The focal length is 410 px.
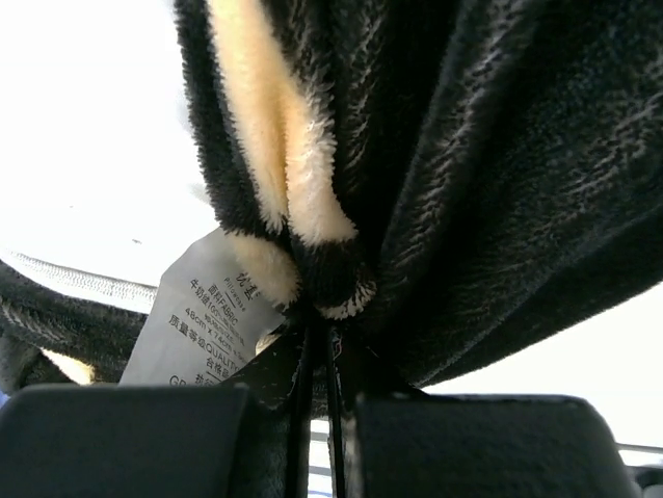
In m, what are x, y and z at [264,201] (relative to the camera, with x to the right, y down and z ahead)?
(-0.019, -0.014, 0.118)

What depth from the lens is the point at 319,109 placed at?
0.10 metres

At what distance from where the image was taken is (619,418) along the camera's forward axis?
215mm

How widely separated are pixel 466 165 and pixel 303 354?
0.211 feet

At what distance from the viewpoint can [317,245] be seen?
0.12m

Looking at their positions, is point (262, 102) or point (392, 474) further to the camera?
point (262, 102)

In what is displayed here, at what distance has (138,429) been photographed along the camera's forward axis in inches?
1.21

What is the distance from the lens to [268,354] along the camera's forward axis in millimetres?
94

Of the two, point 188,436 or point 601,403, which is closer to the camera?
point 188,436

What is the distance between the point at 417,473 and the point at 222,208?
105 mm

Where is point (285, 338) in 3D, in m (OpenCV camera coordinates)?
(-0.012, 0.023, 0.104)

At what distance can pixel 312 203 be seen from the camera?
0.11 m

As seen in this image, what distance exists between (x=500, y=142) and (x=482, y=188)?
1.3 cm

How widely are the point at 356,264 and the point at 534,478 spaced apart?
0.09 metres

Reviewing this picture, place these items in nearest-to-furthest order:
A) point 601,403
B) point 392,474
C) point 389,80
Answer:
point 392,474 → point 389,80 → point 601,403

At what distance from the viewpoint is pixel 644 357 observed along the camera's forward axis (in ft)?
0.67

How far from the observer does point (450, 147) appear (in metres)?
0.10

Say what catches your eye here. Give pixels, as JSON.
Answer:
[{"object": "white label", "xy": [202, 313]}]
